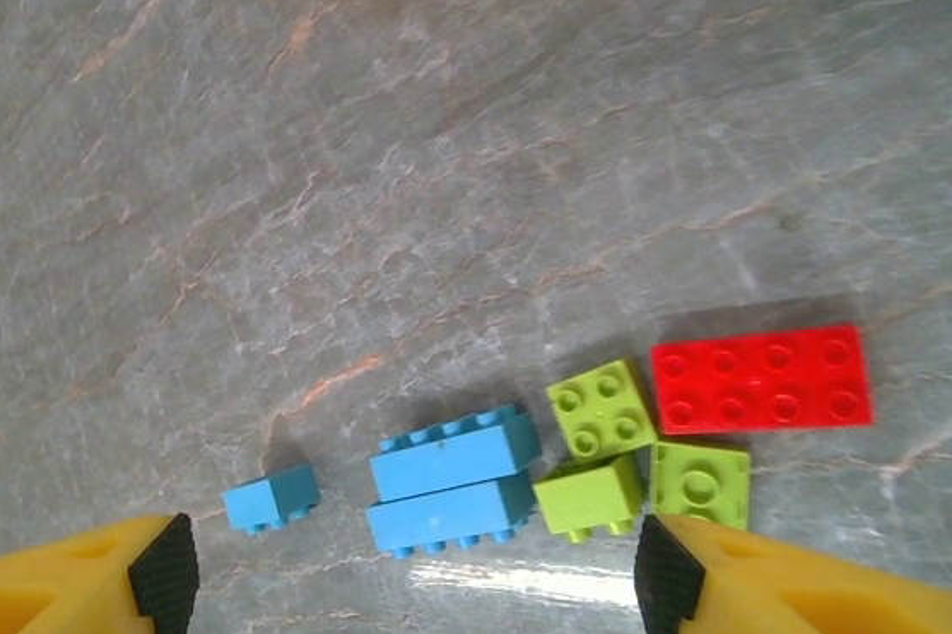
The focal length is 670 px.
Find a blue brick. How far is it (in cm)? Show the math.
Pixel: (486, 508)
Endpoints: (447, 491), (458, 541)
Span in the image = √((458 - 447)² + (541 - 491)²) = 51 px
Real span ≈ 2.0 cm
Distance = focal length × real span / span in the image = 670 × 2.0 / 51 = 26.3 cm
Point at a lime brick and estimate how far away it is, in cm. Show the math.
Pixel: (604, 419)
Endpoints: (560, 430), (642, 399)
Span in the image = √((642 - 560)² + (430 - 399)²) = 88 px
Real span ≈ 3.3 cm
Distance = focal length × real span / span in the image = 670 × 3.3 / 88 = 25.1 cm
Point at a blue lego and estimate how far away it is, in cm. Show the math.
Pixel: (274, 499)
Endpoints: (227, 517), (316, 487)
Span in the image = √((316 - 227)² + (517 - 487)²) = 94 px
Real span ≈ 4.4 cm
Distance = focal length × real span / span in the image = 670 × 4.4 / 94 = 31.4 cm
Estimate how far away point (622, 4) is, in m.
0.260
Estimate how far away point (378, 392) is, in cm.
31.7
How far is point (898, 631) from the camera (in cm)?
6.5
